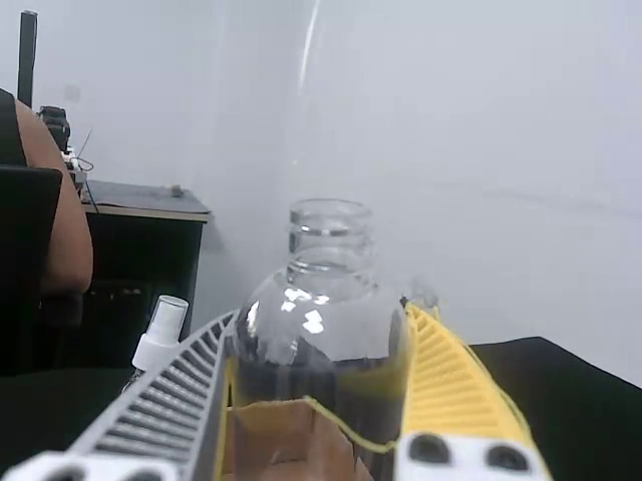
Q1. Need depth of the capped bottle from the camera. If it isn't there, say 'can't see it'.
A1. 24.3 cm, roughly.

Q2. I'm wondering how far the spot at pixel 364,15 is from the spot at pixel 566,329.
A2. Estimated: 98.8 cm.

Q3. Are the camera and the spot at pixel 46,26 separated by more than 100 cm?
A3. yes

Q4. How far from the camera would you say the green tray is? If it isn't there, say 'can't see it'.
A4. can't see it

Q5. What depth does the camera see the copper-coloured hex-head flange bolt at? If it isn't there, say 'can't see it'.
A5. can't see it

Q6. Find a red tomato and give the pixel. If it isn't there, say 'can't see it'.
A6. can't see it

